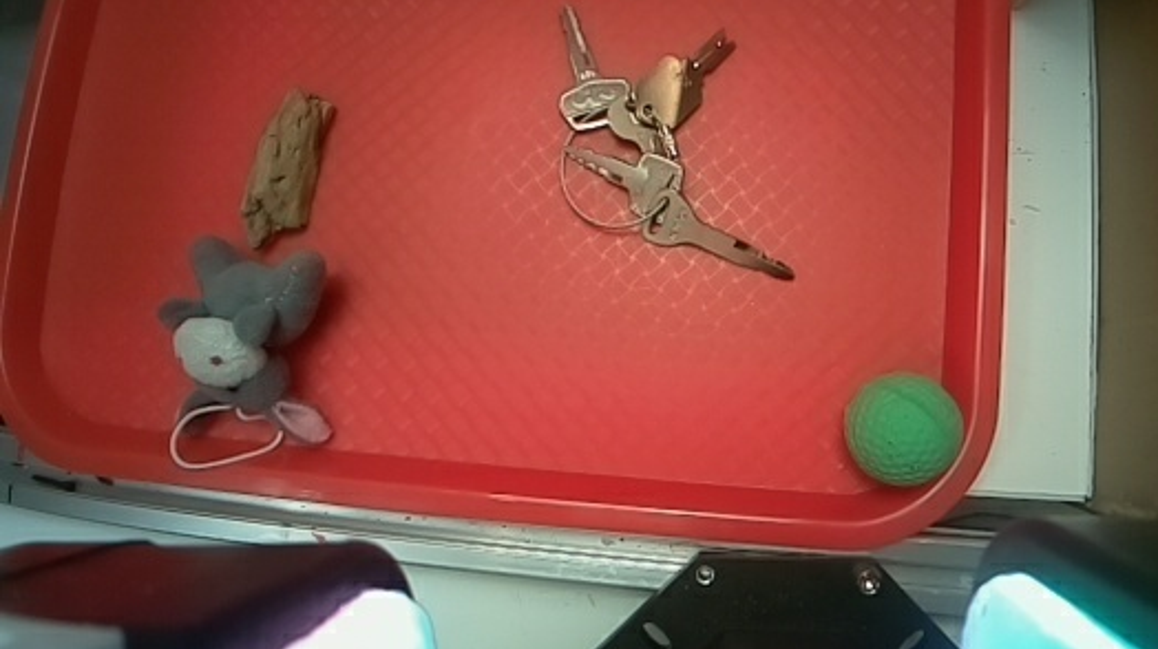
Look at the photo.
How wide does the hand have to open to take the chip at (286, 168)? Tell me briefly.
Looks like 1.1in.
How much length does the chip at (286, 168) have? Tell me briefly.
That's around 2.6in.
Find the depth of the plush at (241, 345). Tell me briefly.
It's 10.3in away.
